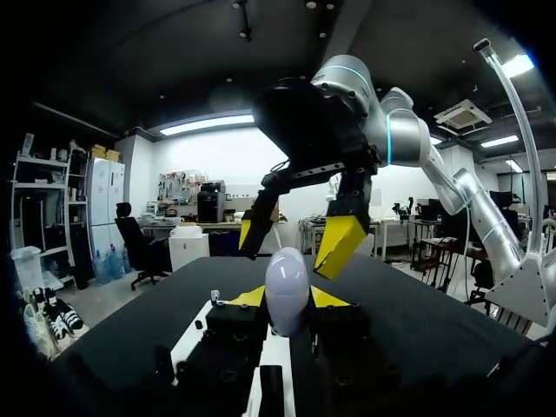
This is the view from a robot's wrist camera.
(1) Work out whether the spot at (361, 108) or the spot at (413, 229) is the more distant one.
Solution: The spot at (413, 229) is further away.
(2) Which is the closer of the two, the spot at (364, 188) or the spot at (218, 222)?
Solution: The spot at (364, 188) sits closer.
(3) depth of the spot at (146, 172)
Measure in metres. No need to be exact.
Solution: Somewhere near 2.9 m.
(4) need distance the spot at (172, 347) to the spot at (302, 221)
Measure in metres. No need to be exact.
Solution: Roughly 2.7 m in a straight line.
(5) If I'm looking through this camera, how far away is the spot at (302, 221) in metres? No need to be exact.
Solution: Around 2.8 m.
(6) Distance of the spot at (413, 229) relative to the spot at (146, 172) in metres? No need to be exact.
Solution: Just about 5.6 m.
